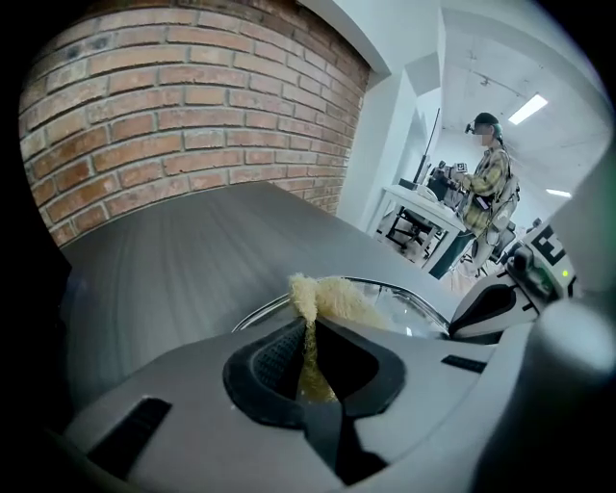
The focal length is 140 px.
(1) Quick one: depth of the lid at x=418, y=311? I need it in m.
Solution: About 0.170 metres
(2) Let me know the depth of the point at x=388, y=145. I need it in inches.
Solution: About 26.5 inches
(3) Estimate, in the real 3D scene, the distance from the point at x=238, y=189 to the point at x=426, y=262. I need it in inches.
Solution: About 47.0 inches
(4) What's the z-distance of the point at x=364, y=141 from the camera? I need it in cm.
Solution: About 70.6 centimetres
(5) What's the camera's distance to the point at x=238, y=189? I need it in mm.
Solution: About 404 millimetres
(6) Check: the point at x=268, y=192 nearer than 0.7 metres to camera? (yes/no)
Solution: Yes
